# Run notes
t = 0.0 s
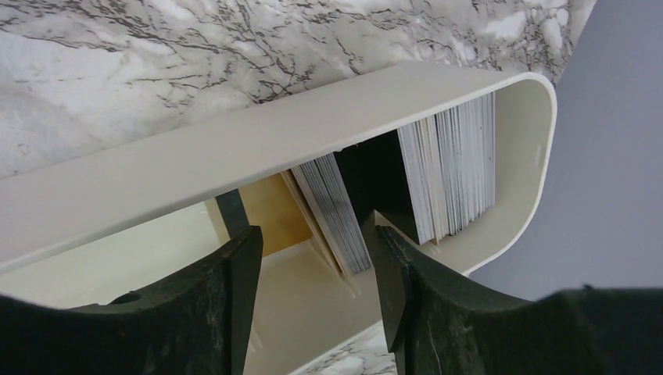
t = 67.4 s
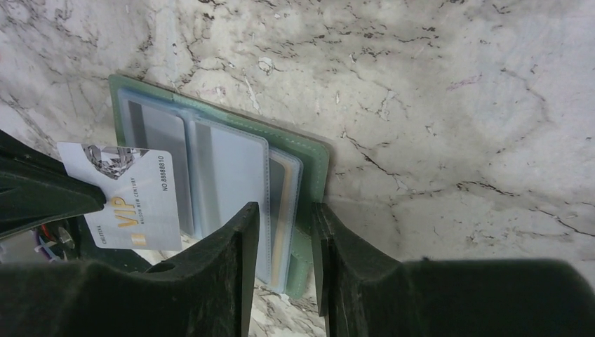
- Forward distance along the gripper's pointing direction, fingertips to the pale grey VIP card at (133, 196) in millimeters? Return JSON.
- {"result_mm": 18}
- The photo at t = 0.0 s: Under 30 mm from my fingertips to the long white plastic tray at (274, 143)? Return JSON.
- {"result": false}
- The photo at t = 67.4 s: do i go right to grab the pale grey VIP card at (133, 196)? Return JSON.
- {"result": false}
